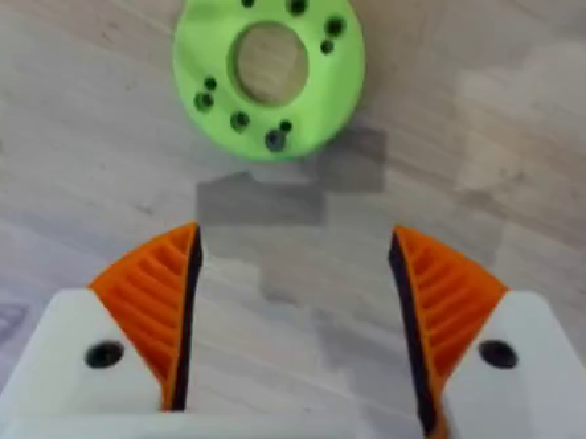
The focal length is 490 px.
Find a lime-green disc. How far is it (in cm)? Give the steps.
Pixel: (270, 132)
Opposite edges: (175, 80), (363, 80)
Apparent span = 363 − 175 = 188 px
Physical span ≈ 8.5 cm
Depth = focal length × physical span / apparent span = 490 × 8.5 / 188 = 22.2 cm
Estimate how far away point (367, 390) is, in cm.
30.6
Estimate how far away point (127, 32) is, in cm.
23.2
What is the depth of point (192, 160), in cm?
25.4
